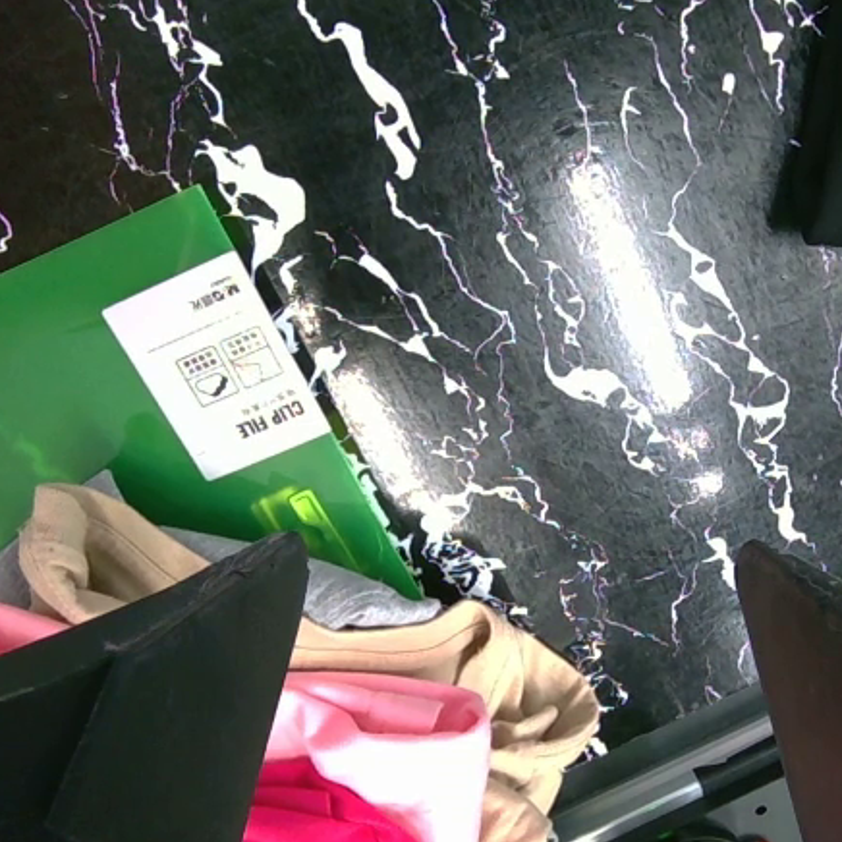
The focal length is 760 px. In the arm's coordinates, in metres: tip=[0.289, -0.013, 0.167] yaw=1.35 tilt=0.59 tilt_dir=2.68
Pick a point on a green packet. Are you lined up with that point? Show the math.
Green packet: pixel (49, 396)
Spot straight below the gripper: (463, 395)
Offset right in the picture ≈ -0.150 m
Offset up in the picture ≈ 0.004 m
Picture right, in the arm's axes = (cos(yaw), sin(yaw)) = (cos(1.35), sin(1.35)) = (0.219, 0.976)
Picture up, in the arm's axes = (-sin(yaw), cos(yaw)) = (-0.976, 0.219)
Move = offset right · picture right + offset up · picture up = -0.150 · (0.219, 0.976) + 0.004 · (-0.976, 0.219) = (-0.037, -0.146) m
New position = tip + move = (0.289, -0.013) + (-0.037, -0.146) = (0.252, -0.159) m
Distance to move = √((-0.037)² + (-0.146)²) = 0.151 m
Lined up (within 0.02 m)? 0.151 ≥ 0.02, so no
